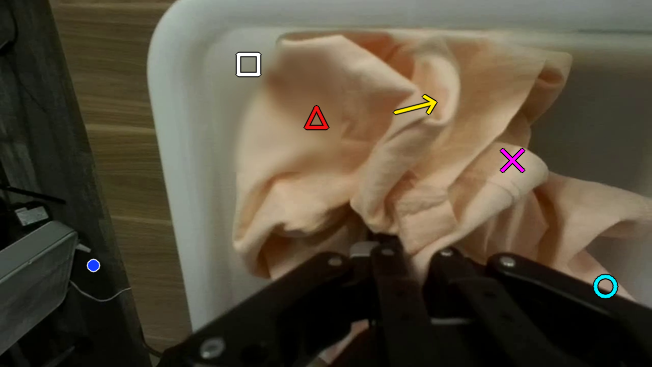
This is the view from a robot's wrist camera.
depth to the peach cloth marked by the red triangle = 143 millimetres.
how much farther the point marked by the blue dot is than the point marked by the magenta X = 1621 millimetres.
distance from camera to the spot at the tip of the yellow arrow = 127 millimetres.
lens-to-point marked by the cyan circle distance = 183 millimetres.
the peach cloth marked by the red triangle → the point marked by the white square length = 34 millimetres.
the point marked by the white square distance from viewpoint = 145 millimetres.
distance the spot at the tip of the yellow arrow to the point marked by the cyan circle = 138 millimetres.
